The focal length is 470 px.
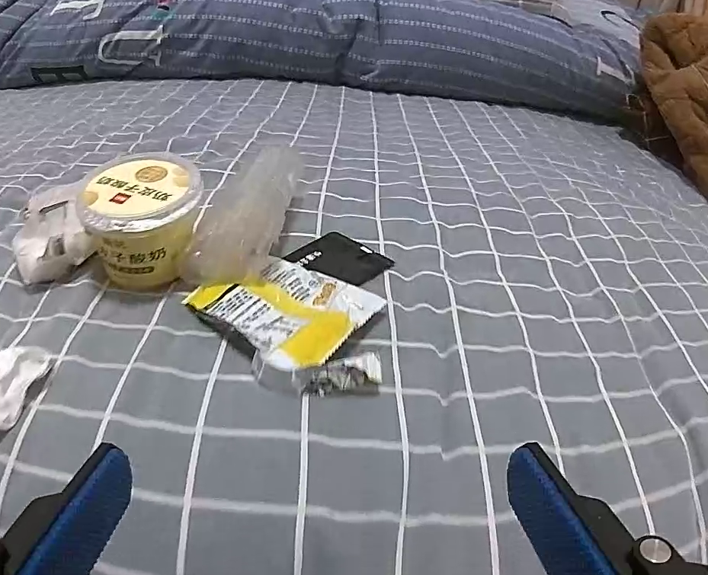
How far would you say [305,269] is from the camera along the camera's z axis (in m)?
0.313

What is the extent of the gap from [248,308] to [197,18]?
0.715 metres

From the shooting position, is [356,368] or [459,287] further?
[459,287]

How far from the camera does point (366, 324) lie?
0.288m

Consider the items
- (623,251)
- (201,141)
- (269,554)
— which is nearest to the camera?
(269,554)

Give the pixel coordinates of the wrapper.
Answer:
(289, 308)

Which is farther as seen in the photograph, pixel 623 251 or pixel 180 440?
pixel 623 251

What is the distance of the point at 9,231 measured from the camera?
13.24 inches

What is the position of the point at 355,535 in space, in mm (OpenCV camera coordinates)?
(2, 106, 182)

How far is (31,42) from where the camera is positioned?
2.464 feet

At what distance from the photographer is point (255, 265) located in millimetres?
293

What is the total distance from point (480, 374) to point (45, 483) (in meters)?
0.243

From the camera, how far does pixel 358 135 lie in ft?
1.966

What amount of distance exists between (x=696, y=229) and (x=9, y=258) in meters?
0.747

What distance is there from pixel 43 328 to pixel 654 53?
3.433ft

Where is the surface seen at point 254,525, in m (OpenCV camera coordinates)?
(-0.041, 0.100, 0.176)

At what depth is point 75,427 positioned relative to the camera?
195 mm

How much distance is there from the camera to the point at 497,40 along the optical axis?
0.757 m
